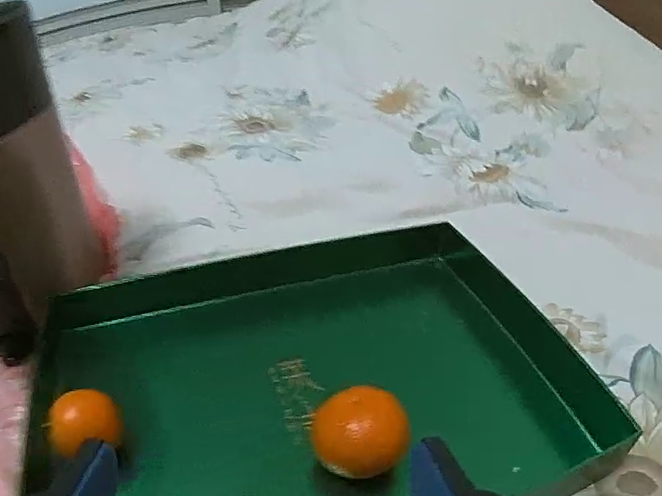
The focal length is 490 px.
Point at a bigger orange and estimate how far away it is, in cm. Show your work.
Location: (361, 431)
Opposite edges: (310, 441), (409, 424)
Apparent span = √((409 − 310)² + (441 − 424)²) = 100 px
Real span ≈ 4.6 cm
Distance = focal length × real span / apparent span = 490 × 4.6 / 100 = 22.5 cm
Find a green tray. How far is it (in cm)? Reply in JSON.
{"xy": [509, 296], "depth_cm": 29.1}
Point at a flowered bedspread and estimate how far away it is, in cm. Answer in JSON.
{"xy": [515, 116], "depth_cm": 50.6}
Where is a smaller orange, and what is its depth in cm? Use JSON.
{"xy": [85, 421], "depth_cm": 22.4}
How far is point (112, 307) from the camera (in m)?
0.327
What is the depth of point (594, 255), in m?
0.335
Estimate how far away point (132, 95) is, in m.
0.739
